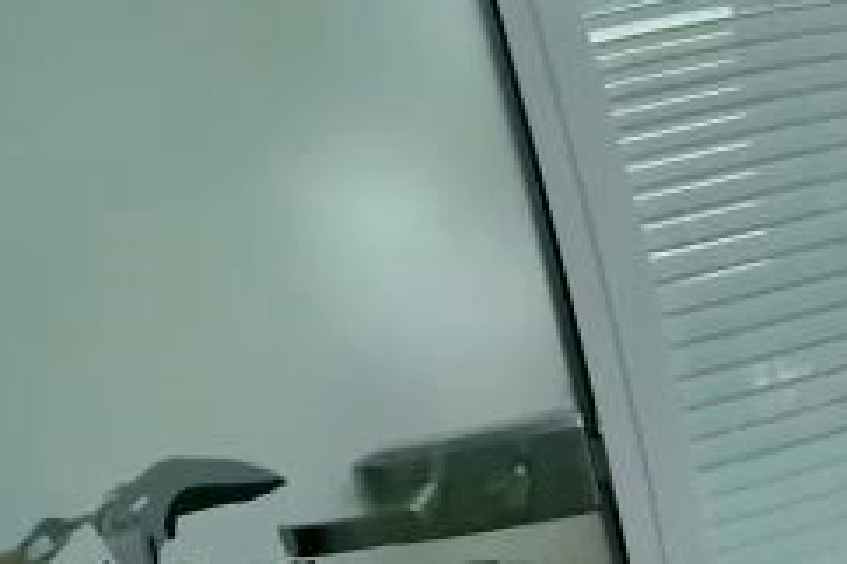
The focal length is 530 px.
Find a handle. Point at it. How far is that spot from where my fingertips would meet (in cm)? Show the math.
Where the fingertips would meet: at (465, 558), depth ≈ 10.7 cm
Handle: at (512, 474), depth ≈ 34.6 cm
Ahead = object depth - fingertip depth = 34.6 - 10.7 = 23.9 cm
Right of the fingertips ≈ 1.7 cm
Down from the fingertips ≈ 5.8 cm
Distance = √(ahead² + right² + down²) = √(23.9² + 1.7² + 5.8²) = 24.7 cm
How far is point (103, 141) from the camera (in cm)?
39.6
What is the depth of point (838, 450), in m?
0.332
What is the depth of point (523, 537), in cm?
37.1
